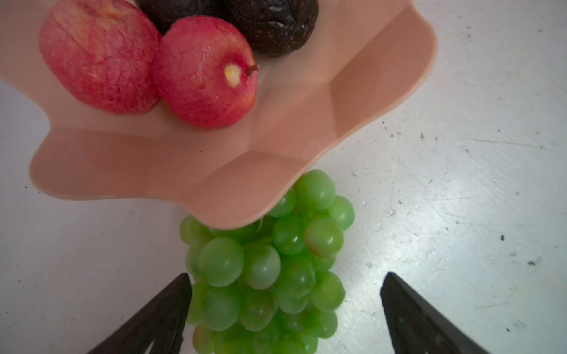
### According to the camera on the gripper, do we move up or down to point at the apple @ x=203, y=67?
Up

### Which side would I find the apple @ x=203, y=67 on relative to my fingers, left or right?
Left

### For alignment with the bowl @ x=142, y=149, what lateral step should the arm take?
Left by 8.8 cm

### From what the wrist cam shows, up or down to be dead-on the bowl?
Up

